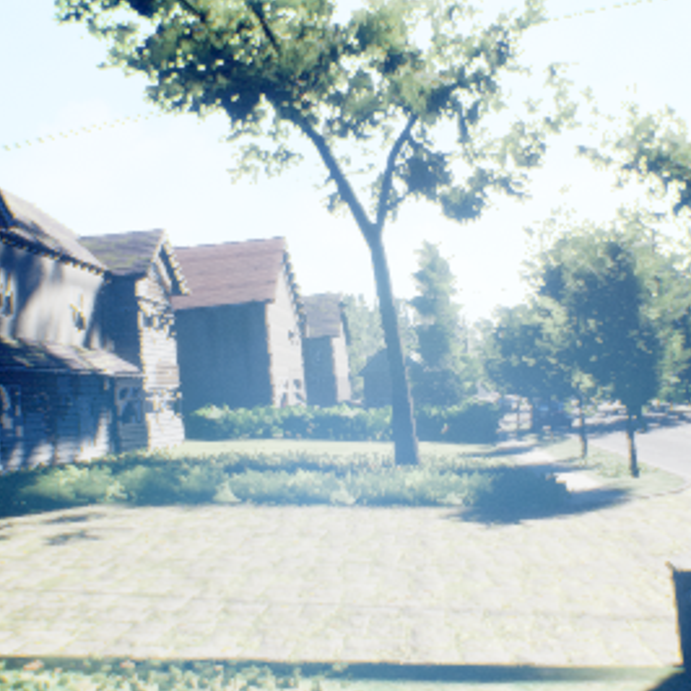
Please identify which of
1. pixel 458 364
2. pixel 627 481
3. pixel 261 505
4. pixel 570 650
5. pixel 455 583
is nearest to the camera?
pixel 570 650

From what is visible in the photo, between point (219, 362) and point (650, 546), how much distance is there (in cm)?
3515

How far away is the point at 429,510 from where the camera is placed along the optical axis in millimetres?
16671

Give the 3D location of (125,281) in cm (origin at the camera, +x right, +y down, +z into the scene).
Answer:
(-834, -238, 3278)

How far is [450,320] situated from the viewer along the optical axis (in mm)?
65071

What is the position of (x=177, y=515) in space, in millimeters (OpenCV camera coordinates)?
(-3167, 3307, 16174)

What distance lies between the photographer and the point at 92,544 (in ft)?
43.3

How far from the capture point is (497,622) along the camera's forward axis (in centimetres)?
851

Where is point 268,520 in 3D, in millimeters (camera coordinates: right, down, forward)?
(-1369, 3279, 15455)

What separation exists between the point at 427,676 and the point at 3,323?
2067cm

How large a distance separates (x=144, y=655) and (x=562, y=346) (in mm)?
15002

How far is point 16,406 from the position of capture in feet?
82.5

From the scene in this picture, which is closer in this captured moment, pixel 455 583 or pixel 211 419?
pixel 455 583

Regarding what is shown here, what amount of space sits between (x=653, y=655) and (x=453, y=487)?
1001 cm

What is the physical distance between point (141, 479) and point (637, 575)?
11.2 m

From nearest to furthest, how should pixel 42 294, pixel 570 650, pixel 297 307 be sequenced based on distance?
pixel 570 650
pixel 42 294
pixel 297 307

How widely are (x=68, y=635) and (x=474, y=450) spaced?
27.0m

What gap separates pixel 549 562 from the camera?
1148cm

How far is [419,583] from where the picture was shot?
406 inches

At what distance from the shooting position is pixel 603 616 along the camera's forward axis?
865 centimetres

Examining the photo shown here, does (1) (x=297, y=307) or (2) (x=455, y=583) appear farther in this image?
(1) (x=297, y=307)

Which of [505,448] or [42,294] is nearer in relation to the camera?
[42,294]

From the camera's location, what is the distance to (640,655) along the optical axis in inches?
289
